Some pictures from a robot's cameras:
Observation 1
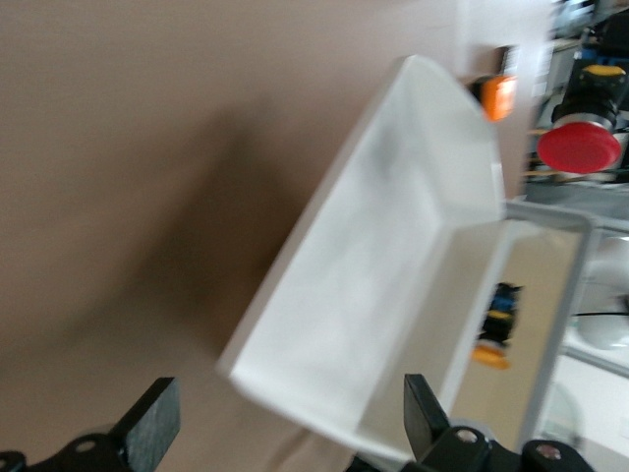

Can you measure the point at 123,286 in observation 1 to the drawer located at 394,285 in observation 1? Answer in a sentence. The vector from the point at 123,286 in observation 1 to the drawer located at 394,285 in observation 1 has a length of 9.7 inches.
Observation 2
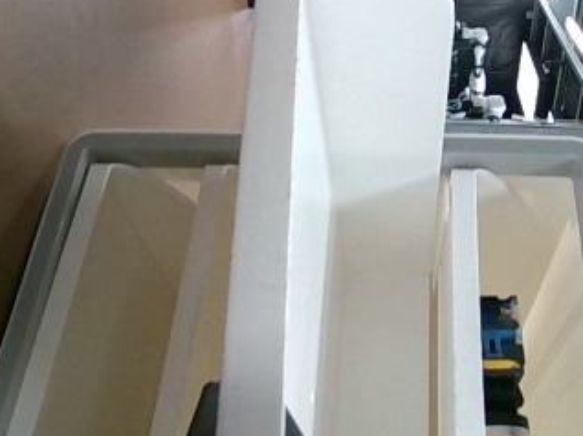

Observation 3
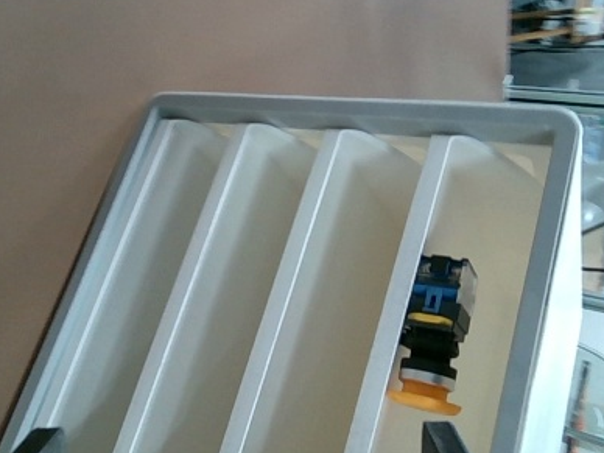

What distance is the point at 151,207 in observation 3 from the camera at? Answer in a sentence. Measured from the camera, the point at 151,207 in observation 3 is 16.5 inches away.
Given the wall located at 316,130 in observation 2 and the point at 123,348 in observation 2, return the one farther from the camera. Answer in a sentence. Between the wall located at 316,130 in observation 2 and the point at 123,348 in observation 2, the object deeper in the scene is the point at 123,348 in observation 2.
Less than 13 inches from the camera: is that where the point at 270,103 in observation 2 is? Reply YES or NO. YES.
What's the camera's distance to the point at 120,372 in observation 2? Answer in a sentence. The estimated depth of the point at 120,372 in observation 2 from the camera is 15.0 inches.
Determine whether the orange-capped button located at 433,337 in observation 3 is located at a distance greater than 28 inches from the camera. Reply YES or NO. NO.
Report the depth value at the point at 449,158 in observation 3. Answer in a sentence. The point at 449,158 in observation 3 appears at a camera distance of 13.0 inches.
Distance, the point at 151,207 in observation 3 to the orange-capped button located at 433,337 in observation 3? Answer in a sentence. As the crow flies, the point at 151,207 in observation 3 to the orange-capped button located at 433,337 in observation 3 is 8.4 inches.
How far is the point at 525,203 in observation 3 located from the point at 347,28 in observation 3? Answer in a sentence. The point at 525,203 in observation 3 and the point at 347,28 in observation 3 are 17.2 inches apart.
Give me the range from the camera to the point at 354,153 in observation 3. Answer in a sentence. The depth of the point at 354,153 in observation 3 is 14.5 inches.
